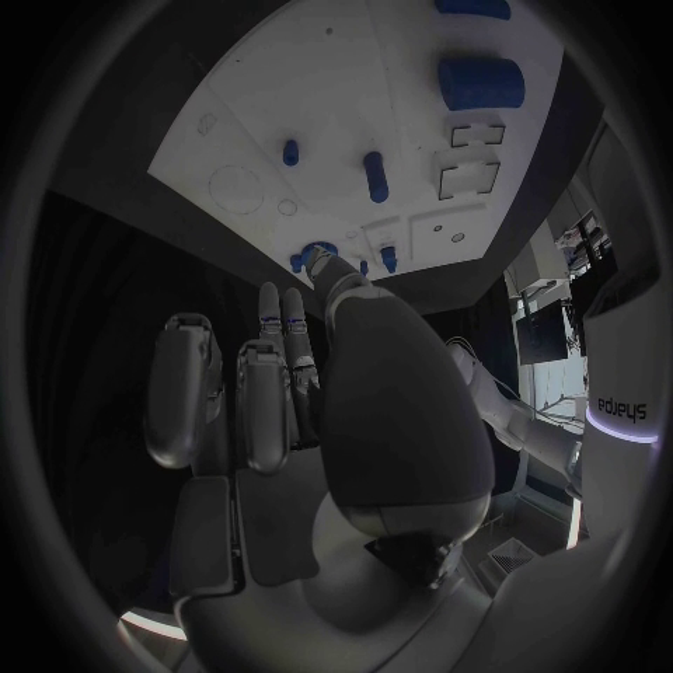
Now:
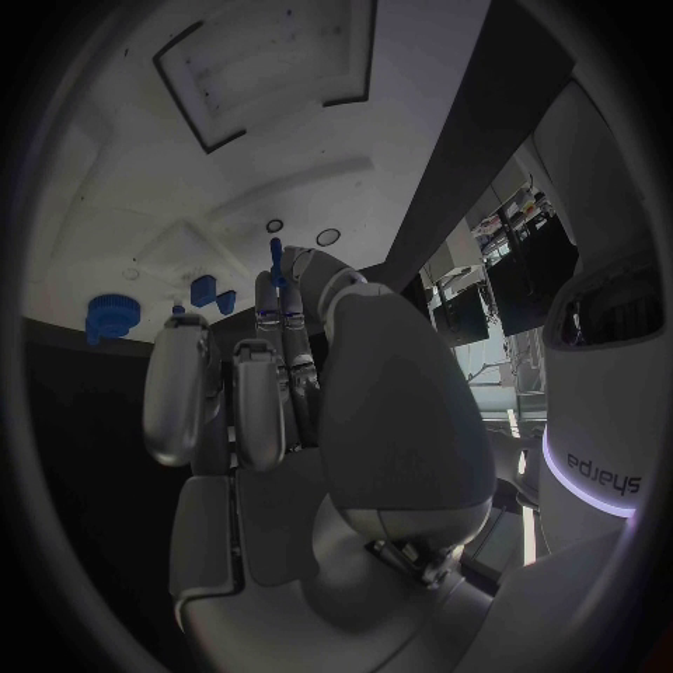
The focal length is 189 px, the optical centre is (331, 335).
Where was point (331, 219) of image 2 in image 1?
[461, 225]
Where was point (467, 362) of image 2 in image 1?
[545, 388]
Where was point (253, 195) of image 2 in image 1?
[435, 212]
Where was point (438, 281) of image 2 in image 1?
[523, 290]
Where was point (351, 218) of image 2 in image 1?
[471, 228]
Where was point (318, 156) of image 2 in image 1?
[465, 201]
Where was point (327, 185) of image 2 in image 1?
[465, 213]
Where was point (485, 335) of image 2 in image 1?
[564, 355]
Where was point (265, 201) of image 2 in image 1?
[440, 216]
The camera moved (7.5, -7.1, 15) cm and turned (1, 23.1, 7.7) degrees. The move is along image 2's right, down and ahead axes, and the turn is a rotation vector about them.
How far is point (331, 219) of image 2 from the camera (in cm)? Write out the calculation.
Same point in image 1: (461, 225)
Lens distortion: too large to triangulate
Estimated depth ≈ 14.0 cm
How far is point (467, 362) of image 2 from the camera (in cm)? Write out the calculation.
Same point in image 1: (545, 388)
Lens distortion: too large to triangulate
Estimated depth ≈ 327.5 cm
